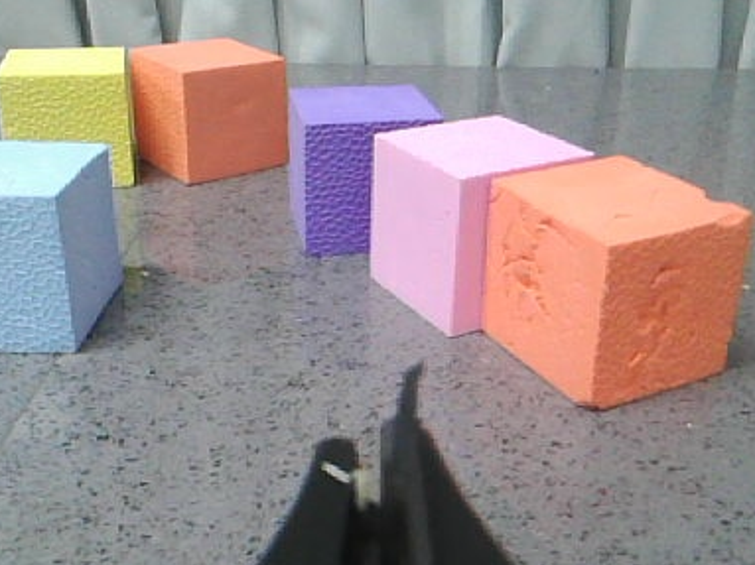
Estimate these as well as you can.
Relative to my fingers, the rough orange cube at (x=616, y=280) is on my right.
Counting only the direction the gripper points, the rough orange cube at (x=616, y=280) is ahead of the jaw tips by 6.7 inches.
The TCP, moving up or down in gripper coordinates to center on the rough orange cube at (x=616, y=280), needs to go 1.6 inches down.
